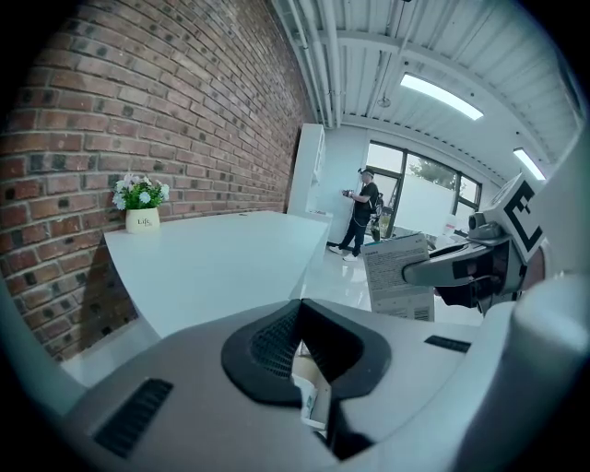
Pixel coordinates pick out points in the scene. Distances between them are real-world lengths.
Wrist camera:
Q1. Report the point-to-point distance between point (421, 240) and point (216, 230). A rough figure will do. Tell me briefly.
A1. Going straight from point (421, 240) to point (216, 230) covers 60 cm.

Q2. Point (421, 240): less than 10 cm from camera? Answer yes or no.
A2. no

Q3. At what distance from the camera does point (370, 276) appear? A rough figure will do. Use a full sentence.
A3. Relative to the camera, point (370, 276) sits at a depth of 18 cm.

Q4. Point (216, 230): more than 20 cm from the lens or not? Answer yes or no.
A4. yes

Q5. Quick one: depth of point (319, 201)? A rough figure will do. Use a full sentence.
A5. From the viewpoint of this photo, point (319, 201) is 291 cm away.

